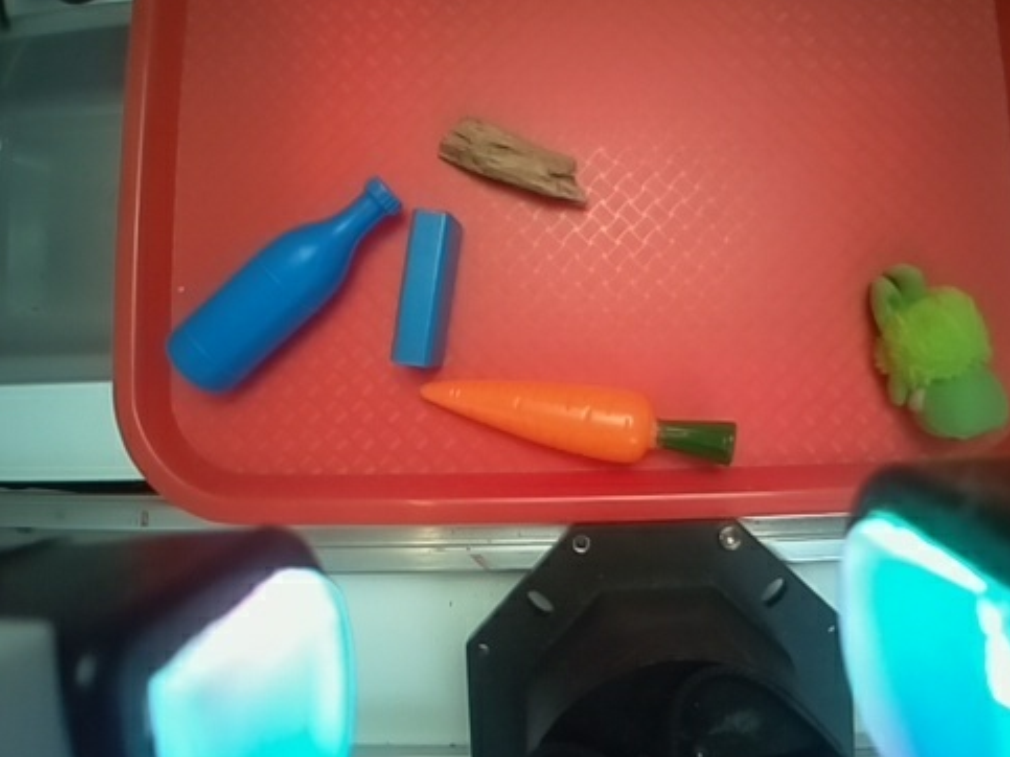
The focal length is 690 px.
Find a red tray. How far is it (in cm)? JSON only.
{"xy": [804, 3], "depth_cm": 31.7}
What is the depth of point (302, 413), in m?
0.297
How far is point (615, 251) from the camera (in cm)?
30.5
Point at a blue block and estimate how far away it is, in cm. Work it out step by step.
Position in the image: (425, 287)
Edge pixels: (416, 368), (438, 211)
Size in the image = √((438 - 416)² + (368 - 211)²) = 159 px
True size ≈ 6.3 cm
Distance from the camera = focal length · true size / size in the image = 690 · 6.3 / 159 = 27.3 cm
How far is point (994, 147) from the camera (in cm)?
31.4
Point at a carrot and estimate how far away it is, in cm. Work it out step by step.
Position in the image: (569, 419)
Edge pixels: (442, 406), (733, 438)
Size in the image = √((733 - 442)² + (438 - 406)²) = 293 px
True size ≈ 11.9 cm
Distance from the camera = focal length · true size / size in the image = 690 · 11.9 / 293 = 28.0 cm
